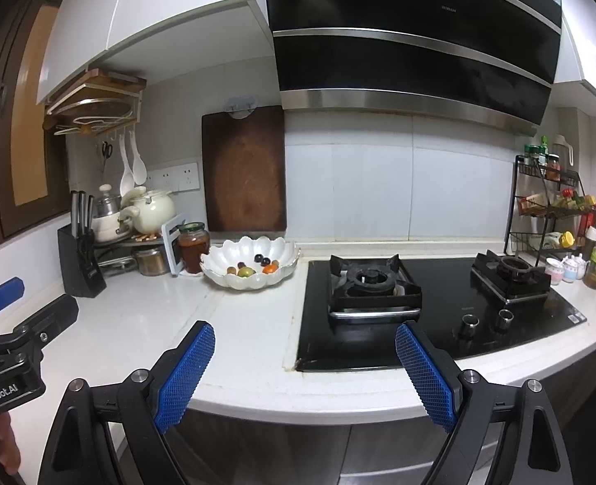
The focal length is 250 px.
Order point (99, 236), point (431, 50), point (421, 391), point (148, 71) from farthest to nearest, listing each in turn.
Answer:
1. point (99, 236)
2. point (148, 71)
3. point (431, 50)
4. point (421, 391)

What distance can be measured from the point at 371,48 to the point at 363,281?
586mm

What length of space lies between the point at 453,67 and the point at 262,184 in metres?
0.674

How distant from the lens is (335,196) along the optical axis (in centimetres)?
78.1

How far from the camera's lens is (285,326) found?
1.638ft

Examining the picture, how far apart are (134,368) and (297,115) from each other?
30.27 inches

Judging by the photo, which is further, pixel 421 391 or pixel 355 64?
pixel 355 64

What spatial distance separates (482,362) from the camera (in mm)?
327

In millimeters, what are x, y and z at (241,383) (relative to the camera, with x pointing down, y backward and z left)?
(223, -354, 92)

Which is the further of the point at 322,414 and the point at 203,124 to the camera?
the point at 203,124

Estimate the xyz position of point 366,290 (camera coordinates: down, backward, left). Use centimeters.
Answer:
(10.3, -53.3, -14.9)

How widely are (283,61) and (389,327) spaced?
0.659 meters

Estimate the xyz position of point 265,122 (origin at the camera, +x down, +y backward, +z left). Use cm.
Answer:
(-35.6, -69.4, 9.9)

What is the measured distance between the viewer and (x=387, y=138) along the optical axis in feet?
2.298

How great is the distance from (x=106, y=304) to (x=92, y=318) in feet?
0.231

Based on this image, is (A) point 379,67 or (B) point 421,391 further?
(A) point 379,67

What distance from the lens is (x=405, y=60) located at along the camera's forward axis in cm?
48.5

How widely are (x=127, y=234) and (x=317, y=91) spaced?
73.5 cm

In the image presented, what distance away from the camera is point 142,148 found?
0.771 m

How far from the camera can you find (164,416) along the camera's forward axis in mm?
60

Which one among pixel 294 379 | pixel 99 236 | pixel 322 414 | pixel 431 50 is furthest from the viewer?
pixel 99 236

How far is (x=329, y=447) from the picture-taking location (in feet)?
1.208

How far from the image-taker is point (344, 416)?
29.8 cm
